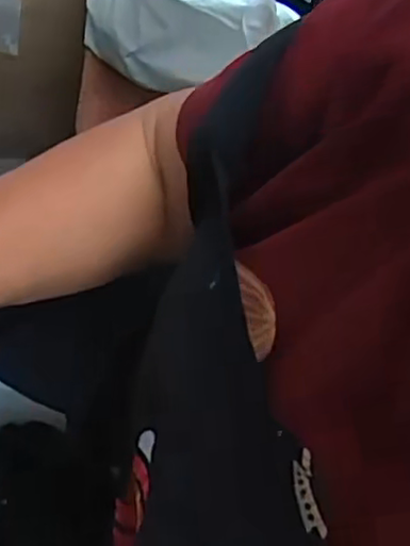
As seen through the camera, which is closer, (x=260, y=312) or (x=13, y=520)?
(x=260, y=312)

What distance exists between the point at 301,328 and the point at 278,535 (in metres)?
0.067

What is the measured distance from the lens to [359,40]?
0.844 ft

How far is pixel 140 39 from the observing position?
1.993ft

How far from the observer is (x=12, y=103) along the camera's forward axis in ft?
2.875

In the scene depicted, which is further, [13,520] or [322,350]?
[13,520]

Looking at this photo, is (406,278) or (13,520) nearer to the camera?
(406,278)

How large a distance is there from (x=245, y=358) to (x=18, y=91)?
683 mm

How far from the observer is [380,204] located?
0.243 m

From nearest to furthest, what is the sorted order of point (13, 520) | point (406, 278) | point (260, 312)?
point (406, 278)
point (260, 312)
point (13, 520)

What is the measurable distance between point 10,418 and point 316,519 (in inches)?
20.91

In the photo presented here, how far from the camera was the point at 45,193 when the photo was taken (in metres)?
0.380

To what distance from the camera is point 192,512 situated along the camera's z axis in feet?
0.917

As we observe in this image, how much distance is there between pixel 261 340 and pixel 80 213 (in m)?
0.146

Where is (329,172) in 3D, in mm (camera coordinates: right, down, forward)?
(47, -38, 264)

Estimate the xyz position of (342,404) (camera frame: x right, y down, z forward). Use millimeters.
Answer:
(45, 42, 246)

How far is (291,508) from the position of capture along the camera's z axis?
25.3 centimetres

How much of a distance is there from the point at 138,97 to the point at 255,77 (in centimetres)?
35.0

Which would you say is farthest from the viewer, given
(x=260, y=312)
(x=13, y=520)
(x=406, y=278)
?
(x=13, y=520)

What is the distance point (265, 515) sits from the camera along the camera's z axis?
0.258 meters

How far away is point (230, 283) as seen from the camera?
0.951 feet

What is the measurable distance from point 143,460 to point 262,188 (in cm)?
12.3

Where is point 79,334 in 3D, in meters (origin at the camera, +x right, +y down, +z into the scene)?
(-0.101, 0.047, 0.576)
